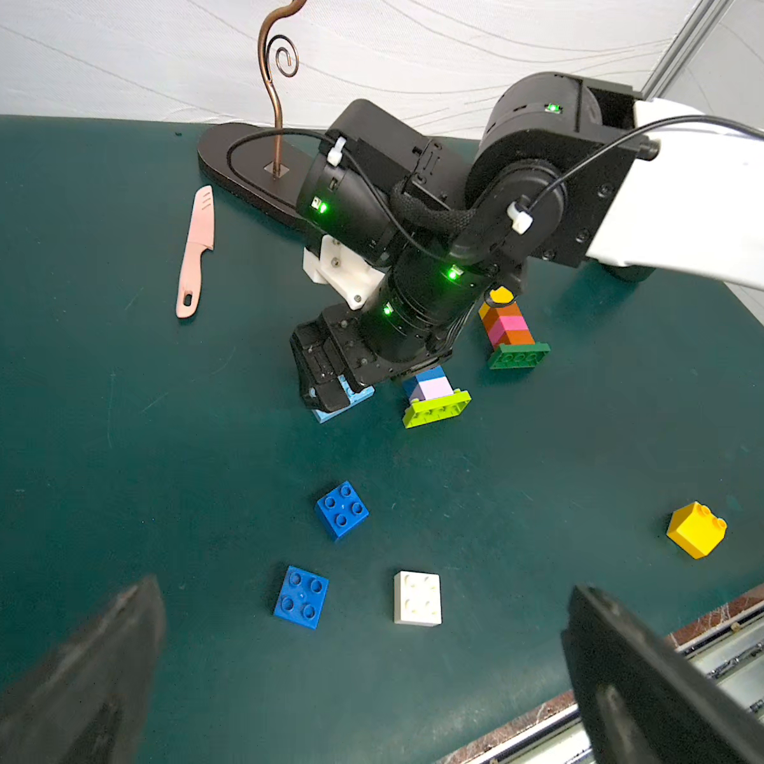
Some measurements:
Looking from the camera, where would a wedge on the blue brick at (302, 595) stop it from drifting sideways into the yellow brick at (696, 529), right or left?
right

If a robot asked for the leftmost of the yellow brick at (696, 529) and the blue brick at (302, 595) picked the yellow brick at (696, 529), did it make a mistake?
yes

